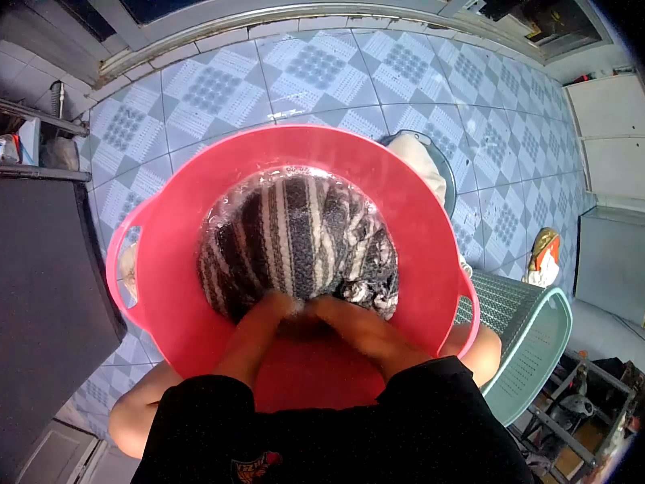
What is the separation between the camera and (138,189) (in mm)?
540

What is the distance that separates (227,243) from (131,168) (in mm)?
440

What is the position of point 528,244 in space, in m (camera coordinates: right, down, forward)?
(0.883, 0.003, 0.786)

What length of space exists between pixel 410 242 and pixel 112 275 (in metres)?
0.49

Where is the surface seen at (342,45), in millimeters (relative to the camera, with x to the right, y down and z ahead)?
(73, -586, 569)

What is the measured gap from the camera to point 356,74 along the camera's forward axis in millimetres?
592

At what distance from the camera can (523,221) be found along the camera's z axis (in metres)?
0.77

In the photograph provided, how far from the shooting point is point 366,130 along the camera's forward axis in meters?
0.62

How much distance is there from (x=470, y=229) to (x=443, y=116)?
1.220ft

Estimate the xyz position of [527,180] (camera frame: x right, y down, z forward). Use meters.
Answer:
(0.858, -0.260, 0.745)

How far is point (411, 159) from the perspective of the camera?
1.557ft

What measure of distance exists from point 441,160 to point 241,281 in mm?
557

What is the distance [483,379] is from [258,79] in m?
0.83

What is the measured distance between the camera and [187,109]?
1.750 ft

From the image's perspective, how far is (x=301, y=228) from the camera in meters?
0.41

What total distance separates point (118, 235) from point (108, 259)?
0.03 metres

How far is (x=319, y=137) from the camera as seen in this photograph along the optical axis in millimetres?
546

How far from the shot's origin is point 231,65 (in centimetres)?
53.5

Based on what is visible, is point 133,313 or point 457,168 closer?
point 133,313

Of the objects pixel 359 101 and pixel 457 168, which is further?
pixel 457 168
